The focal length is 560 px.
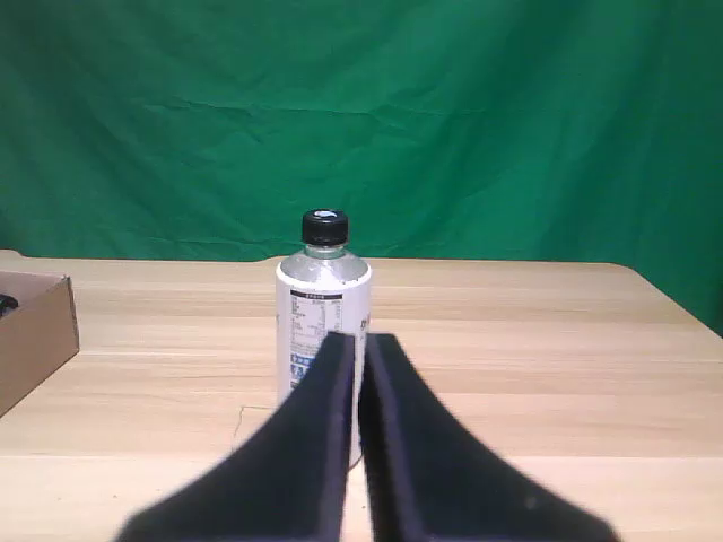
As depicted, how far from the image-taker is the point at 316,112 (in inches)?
32.48

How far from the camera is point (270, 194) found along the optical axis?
865 mm

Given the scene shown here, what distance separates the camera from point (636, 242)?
923mm

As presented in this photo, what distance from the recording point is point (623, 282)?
0.764 m

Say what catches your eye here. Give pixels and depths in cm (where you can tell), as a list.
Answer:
- tabletop (543, 363): 56.2 cm
- white bottle (323, 329)
- box (34, 340): 47.8 cm

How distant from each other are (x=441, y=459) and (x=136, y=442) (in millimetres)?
422

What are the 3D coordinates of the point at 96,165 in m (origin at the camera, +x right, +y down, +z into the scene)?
(-0.390, -0.127, 0.832)

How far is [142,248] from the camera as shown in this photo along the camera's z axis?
2.895ft

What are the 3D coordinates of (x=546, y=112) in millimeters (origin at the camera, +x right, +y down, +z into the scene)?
(281, -208, 842)

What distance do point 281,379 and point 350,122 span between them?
529mm

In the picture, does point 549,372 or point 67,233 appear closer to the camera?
point 549,372

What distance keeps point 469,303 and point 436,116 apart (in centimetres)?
30.9

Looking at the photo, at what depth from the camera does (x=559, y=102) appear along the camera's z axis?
83.8 cm

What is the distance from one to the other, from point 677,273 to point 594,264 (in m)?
0.222

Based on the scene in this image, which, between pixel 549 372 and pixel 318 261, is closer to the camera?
pixel 318 261

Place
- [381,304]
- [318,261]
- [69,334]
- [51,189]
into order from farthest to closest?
[51,189] > [381,304] > [69,334] > [318,261]

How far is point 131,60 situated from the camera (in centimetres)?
77.8

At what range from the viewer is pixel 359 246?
90.9cm
